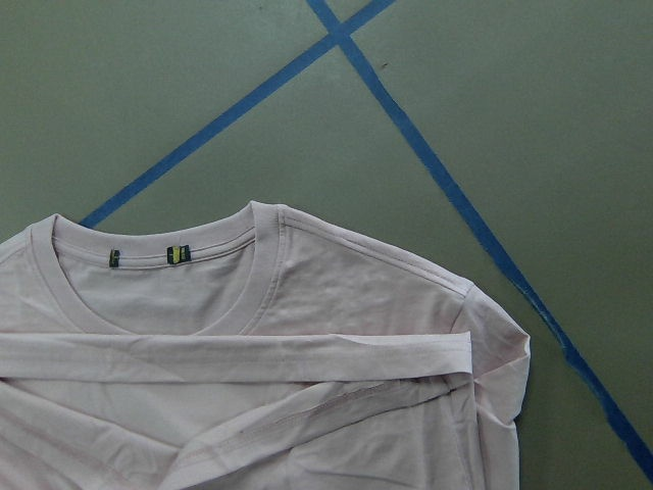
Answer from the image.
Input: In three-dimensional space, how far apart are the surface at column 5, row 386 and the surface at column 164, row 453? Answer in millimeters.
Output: 134 mm
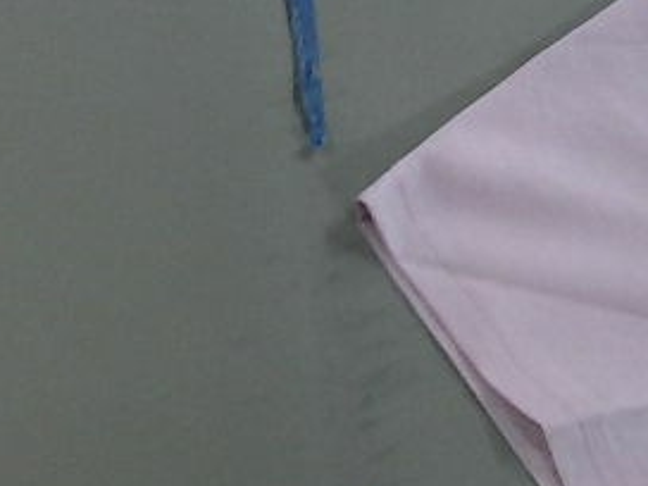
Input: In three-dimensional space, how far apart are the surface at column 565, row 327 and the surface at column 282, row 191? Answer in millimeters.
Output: 97 mm
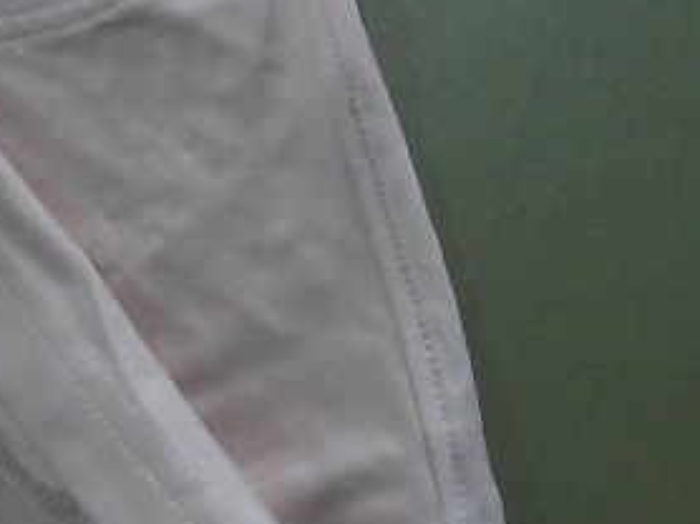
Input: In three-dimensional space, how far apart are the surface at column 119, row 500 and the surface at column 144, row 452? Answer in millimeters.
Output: 11 mm
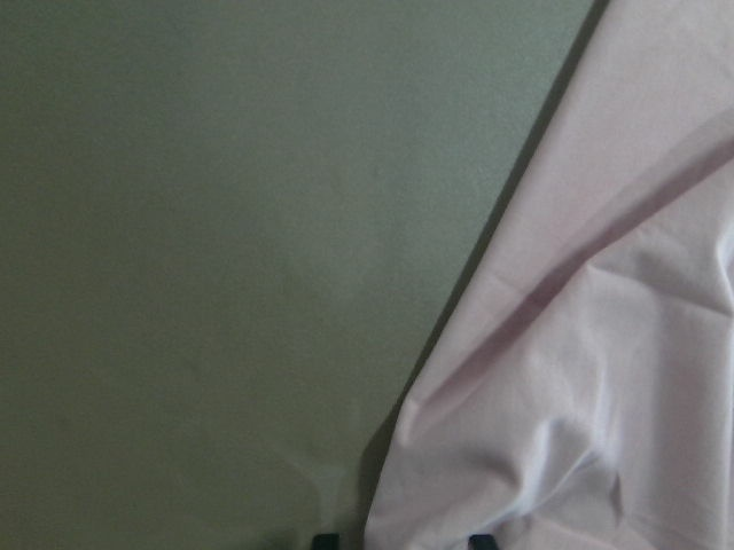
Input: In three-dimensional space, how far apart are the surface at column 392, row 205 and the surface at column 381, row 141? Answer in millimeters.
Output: 23 mm
